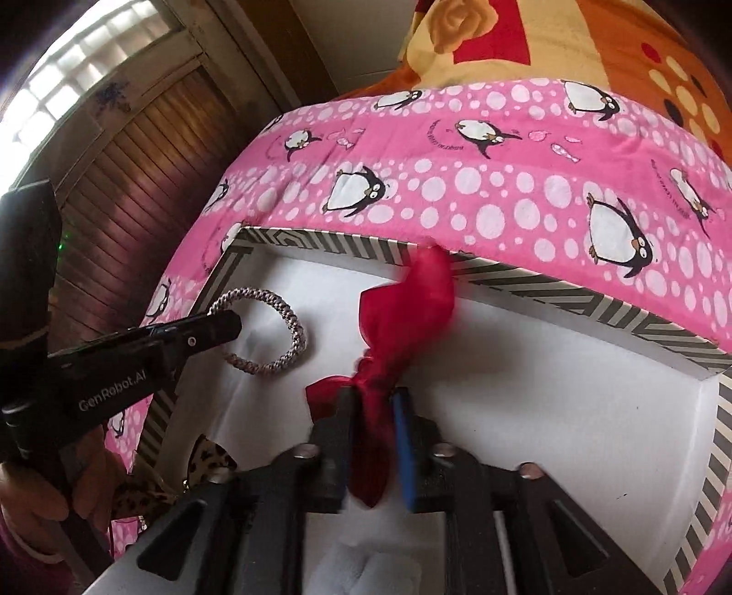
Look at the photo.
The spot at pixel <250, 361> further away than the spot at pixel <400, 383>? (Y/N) Y.
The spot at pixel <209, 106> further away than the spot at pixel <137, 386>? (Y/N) Y.
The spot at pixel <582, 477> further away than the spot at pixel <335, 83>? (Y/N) N.
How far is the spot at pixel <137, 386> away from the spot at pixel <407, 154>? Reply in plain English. roughly 8.9 inches
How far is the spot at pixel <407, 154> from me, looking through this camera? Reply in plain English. The spot at pixel <407, 154> sits about 7.6 inches away.
